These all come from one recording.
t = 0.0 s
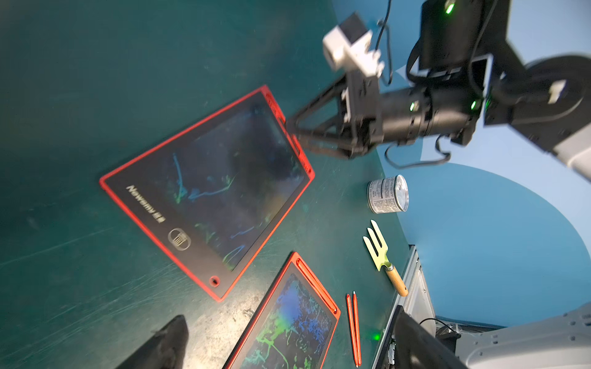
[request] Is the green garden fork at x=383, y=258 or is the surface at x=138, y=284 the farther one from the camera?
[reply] The green garden fork at x=383, y=258
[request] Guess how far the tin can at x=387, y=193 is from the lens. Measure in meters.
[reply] Approximately 0.419 m
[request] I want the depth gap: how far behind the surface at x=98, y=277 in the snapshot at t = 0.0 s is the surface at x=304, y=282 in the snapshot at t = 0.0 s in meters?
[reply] Approximately 0.140 m
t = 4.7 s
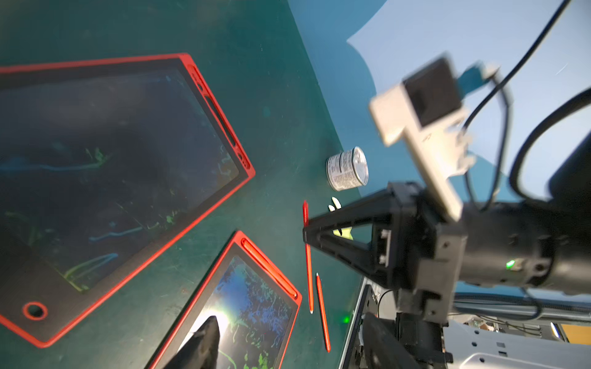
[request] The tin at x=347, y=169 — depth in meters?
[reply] Approximately 0.394 m
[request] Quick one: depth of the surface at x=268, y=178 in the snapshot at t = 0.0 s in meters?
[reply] Approximately 0.266 m
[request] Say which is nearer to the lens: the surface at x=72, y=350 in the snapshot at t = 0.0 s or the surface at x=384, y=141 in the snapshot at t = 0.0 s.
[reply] The surface at x=72, y=350 in the snapshot at t = 0.0 s
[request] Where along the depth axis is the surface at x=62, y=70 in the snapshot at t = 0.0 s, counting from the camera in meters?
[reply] Approximately 0.148 m
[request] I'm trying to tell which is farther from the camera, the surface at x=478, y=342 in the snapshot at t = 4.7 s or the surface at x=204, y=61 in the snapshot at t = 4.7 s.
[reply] The surface at x=478, y=342 in the snapshot at t = 4.7 s
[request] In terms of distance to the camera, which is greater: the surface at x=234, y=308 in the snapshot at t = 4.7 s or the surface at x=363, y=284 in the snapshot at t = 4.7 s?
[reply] The surface at x=363, y=284 in the snapshot at t = 4.7 s
